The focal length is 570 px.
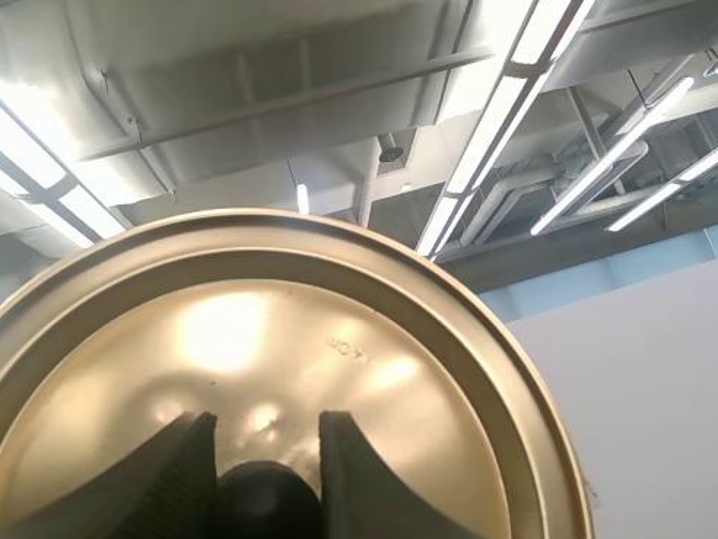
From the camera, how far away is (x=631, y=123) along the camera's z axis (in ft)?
12.812

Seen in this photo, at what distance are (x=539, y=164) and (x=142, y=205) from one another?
3313 mm

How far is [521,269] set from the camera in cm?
562.4

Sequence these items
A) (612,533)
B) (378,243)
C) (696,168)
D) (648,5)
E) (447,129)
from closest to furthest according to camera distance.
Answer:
(378,243)
(612,533)
(648,5)
(447,129)
(696,168)

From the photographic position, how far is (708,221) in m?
5.737

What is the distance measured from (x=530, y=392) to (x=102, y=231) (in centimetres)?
263.1

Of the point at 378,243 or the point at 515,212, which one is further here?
the point at 515,212

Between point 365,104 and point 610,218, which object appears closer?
point 365,104

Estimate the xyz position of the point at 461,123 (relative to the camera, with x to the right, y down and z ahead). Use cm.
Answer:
(68.1, -97.1, 386.9)

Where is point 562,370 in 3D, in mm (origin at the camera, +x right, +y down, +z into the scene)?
(193, 96, 546)

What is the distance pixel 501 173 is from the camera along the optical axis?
497.6 centimetres

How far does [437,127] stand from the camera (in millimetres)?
3851

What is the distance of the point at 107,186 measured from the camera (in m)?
2.464

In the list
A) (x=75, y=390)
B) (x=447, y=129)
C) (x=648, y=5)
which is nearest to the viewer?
(x=75, y=390)

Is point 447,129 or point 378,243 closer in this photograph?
point 378,243

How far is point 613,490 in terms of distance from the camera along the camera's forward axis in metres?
0.519

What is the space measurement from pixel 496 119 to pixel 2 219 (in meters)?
2.259

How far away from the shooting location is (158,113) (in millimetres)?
2086

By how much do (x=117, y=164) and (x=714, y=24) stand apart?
2747 mm

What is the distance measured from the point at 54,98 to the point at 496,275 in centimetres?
446.8

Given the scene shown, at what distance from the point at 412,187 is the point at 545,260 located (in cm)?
174.3

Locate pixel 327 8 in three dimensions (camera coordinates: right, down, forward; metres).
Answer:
(-0.106, -0.865, 1.908)

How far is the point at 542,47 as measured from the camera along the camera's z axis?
7.010 ft
